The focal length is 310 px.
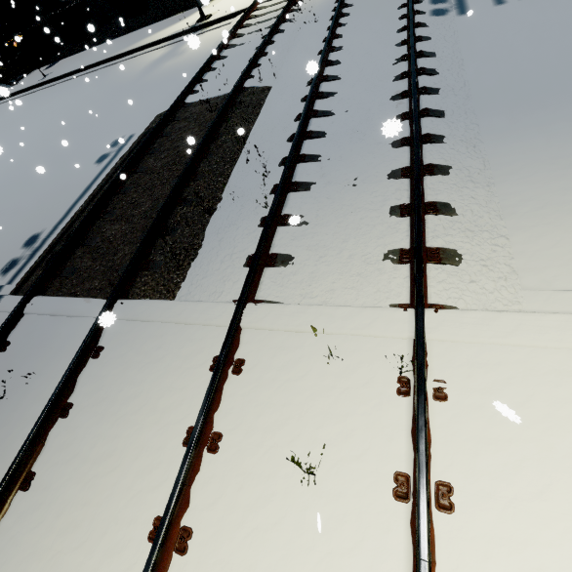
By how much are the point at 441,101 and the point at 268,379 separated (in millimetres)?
5687

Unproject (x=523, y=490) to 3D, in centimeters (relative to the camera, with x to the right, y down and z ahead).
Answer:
(174, 150, 229)

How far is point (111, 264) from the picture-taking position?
5.73m

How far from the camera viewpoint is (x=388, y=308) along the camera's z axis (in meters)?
3.41

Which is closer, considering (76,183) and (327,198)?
(327,198)

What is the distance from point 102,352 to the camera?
4.39 meters

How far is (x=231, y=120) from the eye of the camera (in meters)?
7.89

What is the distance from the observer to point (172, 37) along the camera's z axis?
613 inches

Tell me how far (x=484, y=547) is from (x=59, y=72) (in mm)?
27387

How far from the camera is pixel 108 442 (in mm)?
3542

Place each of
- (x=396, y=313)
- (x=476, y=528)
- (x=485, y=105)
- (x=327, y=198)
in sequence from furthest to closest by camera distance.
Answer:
(x=485, y=105) > (x=327, y=198) > (x=396, y=313) > (x=476, y=528)

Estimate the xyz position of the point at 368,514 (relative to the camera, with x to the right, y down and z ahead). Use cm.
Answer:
(65, 181, 248)

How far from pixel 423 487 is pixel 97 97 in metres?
18.0

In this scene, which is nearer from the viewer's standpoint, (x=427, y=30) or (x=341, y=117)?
(x=341, y=117)

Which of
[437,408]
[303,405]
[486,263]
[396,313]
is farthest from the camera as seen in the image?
[486,263]

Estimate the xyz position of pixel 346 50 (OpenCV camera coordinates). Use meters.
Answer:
(1.56, -6.13, 8.13)

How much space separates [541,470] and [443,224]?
2.71m

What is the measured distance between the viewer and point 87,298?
5.20 m

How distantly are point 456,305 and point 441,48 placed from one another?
6.55 meters

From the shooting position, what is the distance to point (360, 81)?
6.92m

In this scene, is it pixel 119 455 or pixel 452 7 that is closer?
pixel 119 455

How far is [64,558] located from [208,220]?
4787 mm

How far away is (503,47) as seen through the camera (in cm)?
628
